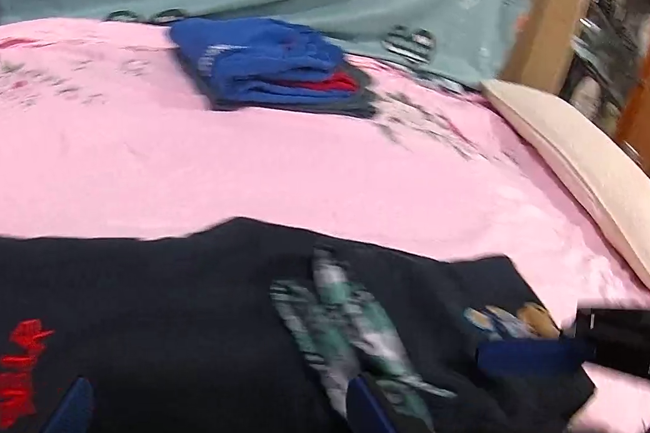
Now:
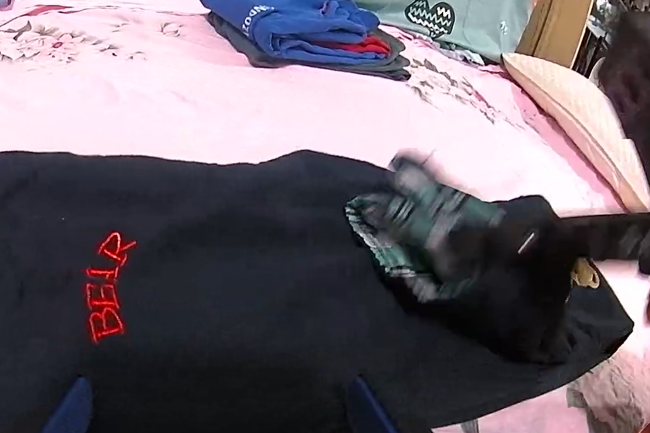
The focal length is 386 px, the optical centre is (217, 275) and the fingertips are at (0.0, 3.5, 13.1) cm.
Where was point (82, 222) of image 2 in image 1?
[4, 308]
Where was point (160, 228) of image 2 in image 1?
[76, 316]
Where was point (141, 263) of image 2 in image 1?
[54, 352]
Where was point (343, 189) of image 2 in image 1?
[270, 265]
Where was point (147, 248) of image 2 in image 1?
[63, 337]
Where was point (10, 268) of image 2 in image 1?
out of view
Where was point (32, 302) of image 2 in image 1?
out of view
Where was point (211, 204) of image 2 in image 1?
[130, 288]
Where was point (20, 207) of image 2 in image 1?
out of view
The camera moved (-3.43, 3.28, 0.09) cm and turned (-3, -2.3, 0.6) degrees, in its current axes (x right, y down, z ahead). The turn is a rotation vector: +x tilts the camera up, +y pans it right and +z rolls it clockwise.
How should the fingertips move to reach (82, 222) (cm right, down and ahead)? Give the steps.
Match in image 1: (4, 308)
Lens distortion: too large to triangulate
Depth by eye ≈ 16.9 cm
Right of the camera ≈ -6.2 cm
Down from the camera ≈ -2.4 cm
From the fingertips = (right, down, depth) - fingertips = (-6.2, -2.4, 16.9) - (0.0, 3.5, 13.1) = (-6.2, -5.9, 3.8) cm
Between the fingers? no
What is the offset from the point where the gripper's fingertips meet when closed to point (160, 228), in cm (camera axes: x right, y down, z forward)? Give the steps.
Match in image 1: (76, 316)
Lens distortion: small
Corrected for the turn = (76, 316) rotated by (3, 2.3, -0.6) degrees = (94, 297)
Shift in y = 297 - 228 = 69 px
Pixels from centre = 297 - 275 = 22 px
Depth = (focal length × move down - pixels from centre × move ahead) / shift = (386 × 3.28 - 22 × 0.09) / 69 = (1266.08 - 1.98) / 69 = 1264.1 / 69 = 18.3 cm
Right of the camera = (x - centre x) × depth / focal length = (160 - 217) × 18.3 / 386 = -2.7 cm
Down from the camera = (y - centre y) × depth / focal length = (228 - 275) × 18.3 / 386 = -2.2 cm
From the fingertips = (right, down, depth) - fingertips = (-2.7, -2.2, 18.3) - (0.0, 3.5, 13.1) = (-2.7, -5.7, 5.2) cm
Between the fingers? no
